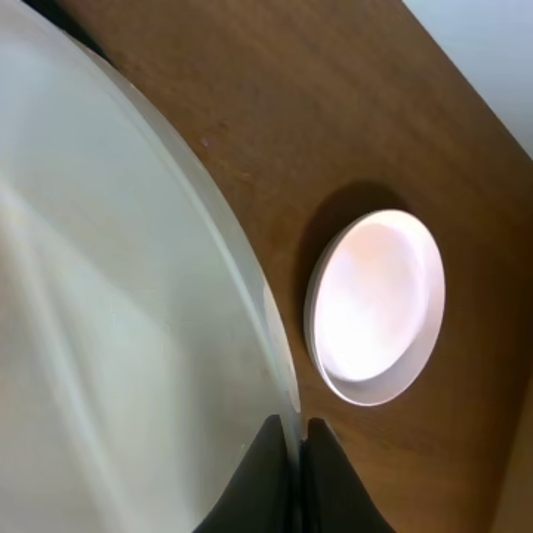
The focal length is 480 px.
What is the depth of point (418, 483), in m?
0.557
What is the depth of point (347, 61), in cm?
43.4
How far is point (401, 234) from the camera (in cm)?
47.8
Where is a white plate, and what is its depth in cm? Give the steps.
Pixel: (376, 287)
Endpoints: (374, 213), (374, 404)
Size in pixels = 404 - 213 = 191 px
Actual size ~ 18.6 cm
Distance = focal length * actual size / size in pixels = 480 * 18.6 / 191 = 46.7 cm
